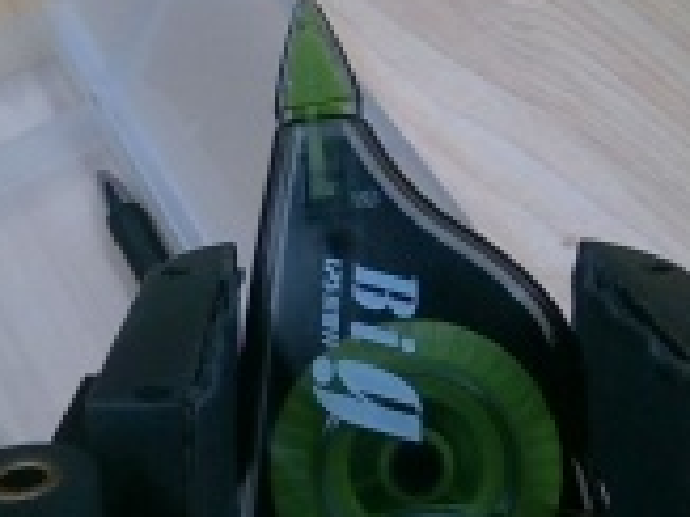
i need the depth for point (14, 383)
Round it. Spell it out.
Twenty-four centimetres.

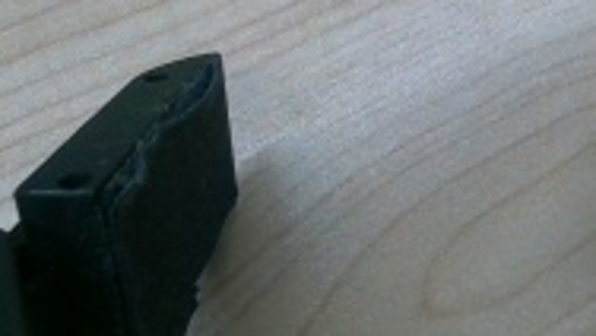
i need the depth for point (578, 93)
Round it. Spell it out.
Eleven centimetres.

